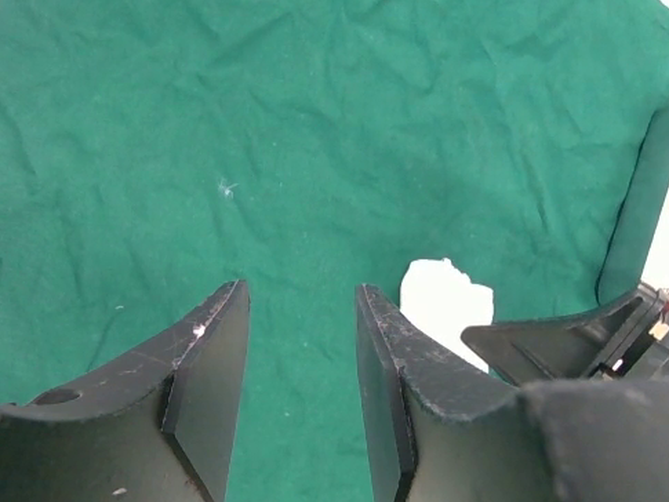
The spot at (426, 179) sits 43 cm from the camera.
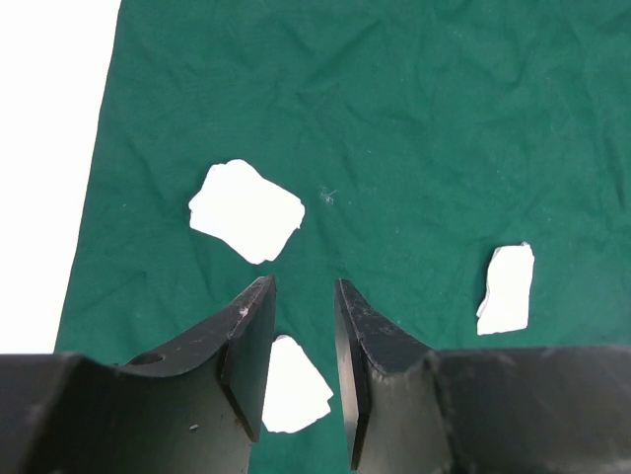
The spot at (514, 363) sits 3 cm from the camera.
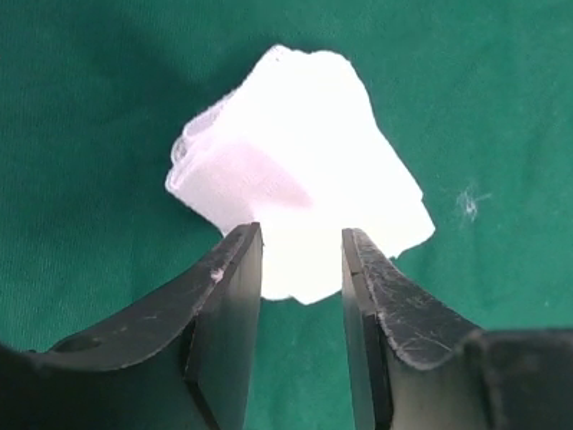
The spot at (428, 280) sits 19 cm from the camera.
